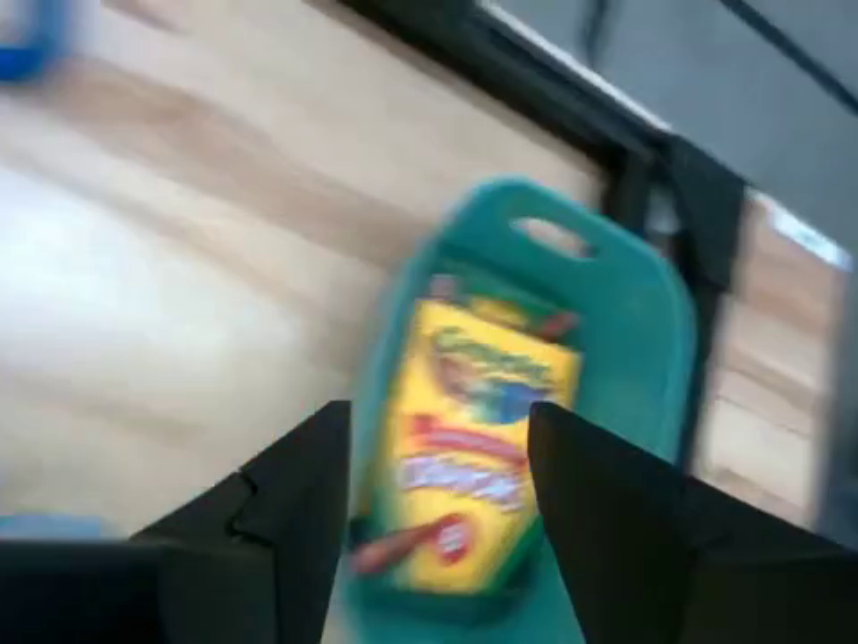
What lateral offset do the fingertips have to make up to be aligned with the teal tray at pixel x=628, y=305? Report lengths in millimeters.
Should be 82 mm to the right.
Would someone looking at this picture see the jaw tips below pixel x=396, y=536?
No.
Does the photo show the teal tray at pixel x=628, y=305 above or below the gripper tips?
The teal tray at pixel x=628, y=305 appears above the gripper tips in the photo.
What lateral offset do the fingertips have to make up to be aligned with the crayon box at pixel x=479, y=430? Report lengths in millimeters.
Should be 23 mm to the right.
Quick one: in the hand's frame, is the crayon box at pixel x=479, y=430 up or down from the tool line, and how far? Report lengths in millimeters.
Move the gripper 54 mm down.
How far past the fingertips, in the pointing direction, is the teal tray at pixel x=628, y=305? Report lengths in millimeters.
115 mm forward.
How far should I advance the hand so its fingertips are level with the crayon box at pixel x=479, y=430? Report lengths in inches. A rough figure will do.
Approximately 4 in.
